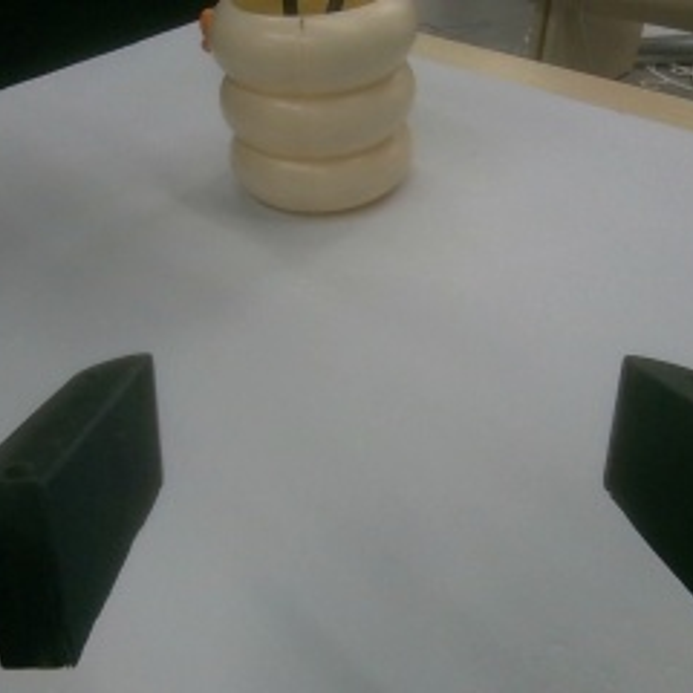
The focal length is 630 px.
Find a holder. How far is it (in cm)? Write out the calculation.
Location: (319, 122)
Edge pixels: (220, 106), (411, 106)
Apparent size = 411 - 220 = 191 px
Physical size: about 9.6 cm
Distance from the camera = focal length * physical size / apparent size = 630 * 9.6 / 191 = 31.7 cm
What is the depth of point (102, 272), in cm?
31.3
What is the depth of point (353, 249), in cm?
31.4
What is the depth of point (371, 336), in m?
0.269
